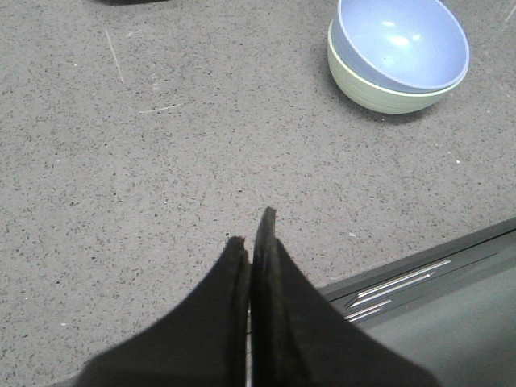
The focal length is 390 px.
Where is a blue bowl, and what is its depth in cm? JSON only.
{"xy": [405, 46], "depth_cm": 42.5}
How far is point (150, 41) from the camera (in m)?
0.429
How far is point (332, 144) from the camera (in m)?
0.379
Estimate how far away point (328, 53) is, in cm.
37.8
